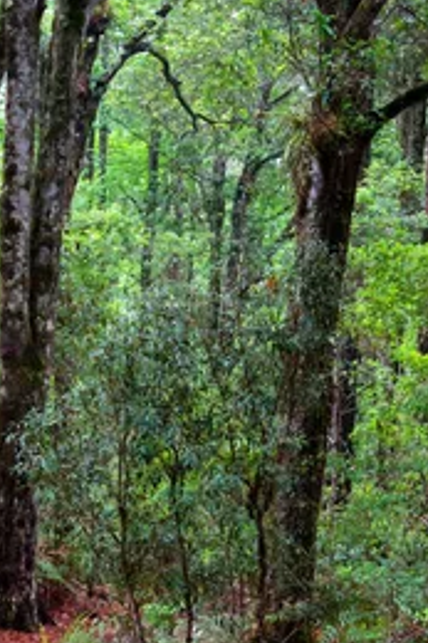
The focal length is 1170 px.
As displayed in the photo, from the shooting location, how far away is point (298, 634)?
29.4 ft

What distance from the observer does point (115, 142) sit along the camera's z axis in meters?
29.7

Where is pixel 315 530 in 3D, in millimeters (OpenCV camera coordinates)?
(753, 1567, 8970)

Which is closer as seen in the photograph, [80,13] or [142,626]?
[142,626]

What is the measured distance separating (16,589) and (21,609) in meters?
0.23

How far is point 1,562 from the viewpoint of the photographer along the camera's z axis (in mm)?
12526

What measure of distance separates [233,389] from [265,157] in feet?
47.9

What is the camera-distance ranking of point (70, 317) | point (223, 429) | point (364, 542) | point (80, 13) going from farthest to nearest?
point (70, 317) > point (80, 13) > point (364, 542) > point (223, 429)

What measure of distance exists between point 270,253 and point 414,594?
13658mm

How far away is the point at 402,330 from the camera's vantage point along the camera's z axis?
12908 millimetres

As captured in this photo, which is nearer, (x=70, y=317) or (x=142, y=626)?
(x=142, y=626)

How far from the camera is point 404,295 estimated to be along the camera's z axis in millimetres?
12340

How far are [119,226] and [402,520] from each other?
594 inches

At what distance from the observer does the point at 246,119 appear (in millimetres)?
20759

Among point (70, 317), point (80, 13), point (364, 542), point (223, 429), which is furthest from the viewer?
point (70, 317)

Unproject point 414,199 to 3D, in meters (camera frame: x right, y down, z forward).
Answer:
(3.22, -1.99, 19.22)

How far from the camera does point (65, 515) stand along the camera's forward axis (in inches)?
330

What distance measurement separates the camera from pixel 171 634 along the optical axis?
871 centimetres

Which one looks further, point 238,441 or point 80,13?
point 80,13

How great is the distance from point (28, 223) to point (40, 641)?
4411 mm

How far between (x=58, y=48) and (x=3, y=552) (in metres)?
5.40

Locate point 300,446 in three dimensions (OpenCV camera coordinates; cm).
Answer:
(62, 90, 864)

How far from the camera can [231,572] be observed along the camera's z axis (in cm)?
827
